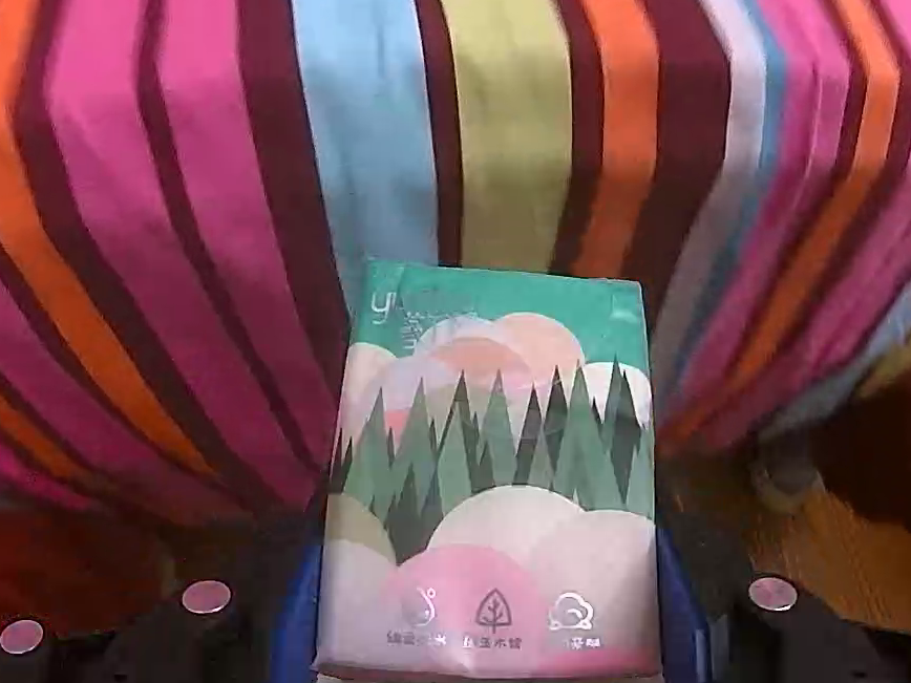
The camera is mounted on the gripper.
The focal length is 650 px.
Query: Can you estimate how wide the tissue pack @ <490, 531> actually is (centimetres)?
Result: 4.9 centimetres wide.
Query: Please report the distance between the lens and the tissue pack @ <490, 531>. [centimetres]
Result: It's 8.9 centimetres away.
